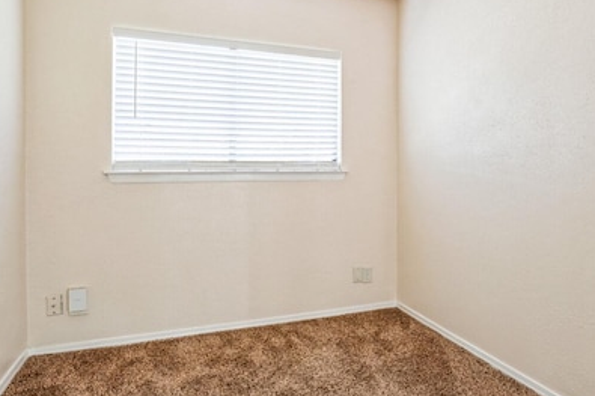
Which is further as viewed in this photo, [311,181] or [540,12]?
[311,181]

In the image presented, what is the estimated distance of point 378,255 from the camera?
11.2ft

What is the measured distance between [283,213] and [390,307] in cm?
112

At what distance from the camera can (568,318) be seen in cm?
189

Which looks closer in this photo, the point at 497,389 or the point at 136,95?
the point at 497,389

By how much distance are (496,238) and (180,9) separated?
7.85ft

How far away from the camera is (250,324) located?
10.5 ft

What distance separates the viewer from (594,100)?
172cm

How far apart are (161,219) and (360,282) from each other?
4.79 ft

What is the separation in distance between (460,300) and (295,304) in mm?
1178

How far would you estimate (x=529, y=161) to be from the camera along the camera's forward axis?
2094 millimetres

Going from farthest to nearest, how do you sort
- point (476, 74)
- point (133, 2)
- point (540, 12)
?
1. point (133, 2)
2. point (476, 74)
3. point (540, 12)

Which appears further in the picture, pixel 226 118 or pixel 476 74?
pixel 226 118

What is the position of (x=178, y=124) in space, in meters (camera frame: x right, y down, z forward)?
(-0.74, -0.48, 3.03)

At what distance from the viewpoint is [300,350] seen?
109 inches

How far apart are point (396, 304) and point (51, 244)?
91.1 inches

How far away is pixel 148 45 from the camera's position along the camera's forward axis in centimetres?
296

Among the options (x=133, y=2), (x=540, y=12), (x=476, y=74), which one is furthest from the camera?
(x=133, y=2)

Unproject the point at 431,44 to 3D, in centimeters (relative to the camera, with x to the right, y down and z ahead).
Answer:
(91, -104, 291)

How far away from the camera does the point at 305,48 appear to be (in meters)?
3.18

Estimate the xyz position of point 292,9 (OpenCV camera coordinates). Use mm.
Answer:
(-18, -1320, 3152)

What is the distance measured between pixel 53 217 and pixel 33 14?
45.7 inches

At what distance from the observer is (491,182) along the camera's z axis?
2372 mm
